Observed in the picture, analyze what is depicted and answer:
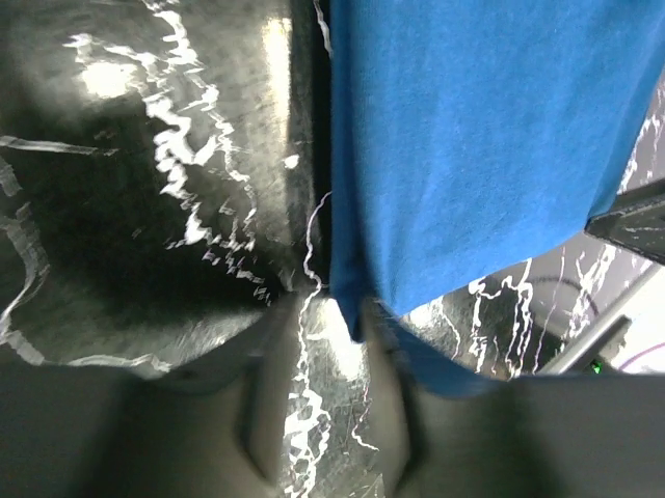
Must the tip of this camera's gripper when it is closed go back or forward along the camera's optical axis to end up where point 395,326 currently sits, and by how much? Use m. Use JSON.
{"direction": "back", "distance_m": 0.041}

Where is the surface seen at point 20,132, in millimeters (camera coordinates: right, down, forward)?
(-67, -26, 86)

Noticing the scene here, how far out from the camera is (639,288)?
0.484 metres

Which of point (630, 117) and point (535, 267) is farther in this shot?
point (535, 267)

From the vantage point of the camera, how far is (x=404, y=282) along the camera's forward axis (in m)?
0.156

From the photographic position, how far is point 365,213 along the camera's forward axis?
13.5cm

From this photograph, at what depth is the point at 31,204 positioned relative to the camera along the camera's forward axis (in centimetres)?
9.2

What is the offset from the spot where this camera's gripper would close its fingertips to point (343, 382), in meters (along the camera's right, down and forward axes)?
(0.006, 0.043, 0.045)

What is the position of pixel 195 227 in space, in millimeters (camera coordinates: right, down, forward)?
(-40, -7, 118)

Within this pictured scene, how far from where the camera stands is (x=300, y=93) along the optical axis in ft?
0.398

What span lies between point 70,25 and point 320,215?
8.6 cm

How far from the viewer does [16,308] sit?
0.099 m

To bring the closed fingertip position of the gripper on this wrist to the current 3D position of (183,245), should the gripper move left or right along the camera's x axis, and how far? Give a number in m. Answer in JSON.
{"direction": "left", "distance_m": 0.042}

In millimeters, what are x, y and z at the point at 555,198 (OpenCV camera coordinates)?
(110, -27, 200)

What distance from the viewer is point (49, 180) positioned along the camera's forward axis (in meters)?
0.092

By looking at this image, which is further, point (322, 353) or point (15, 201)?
point (322, 353)

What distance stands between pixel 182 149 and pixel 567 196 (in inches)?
7.49

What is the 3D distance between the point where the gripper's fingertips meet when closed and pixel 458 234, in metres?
0.060

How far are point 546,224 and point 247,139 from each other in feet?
0.520

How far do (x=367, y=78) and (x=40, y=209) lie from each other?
91mm

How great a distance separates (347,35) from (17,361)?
0.125 metres

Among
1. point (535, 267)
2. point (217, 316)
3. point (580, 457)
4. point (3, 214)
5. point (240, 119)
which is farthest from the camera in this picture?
point (535, 267)

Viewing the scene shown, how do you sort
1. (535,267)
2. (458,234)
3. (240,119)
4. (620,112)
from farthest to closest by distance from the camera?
(535,267), (620,112), (458,234), (240,119)

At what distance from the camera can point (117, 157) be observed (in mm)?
99

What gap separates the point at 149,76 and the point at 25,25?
0.024m

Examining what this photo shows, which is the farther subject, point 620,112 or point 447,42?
point 620,112

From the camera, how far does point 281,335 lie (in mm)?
100
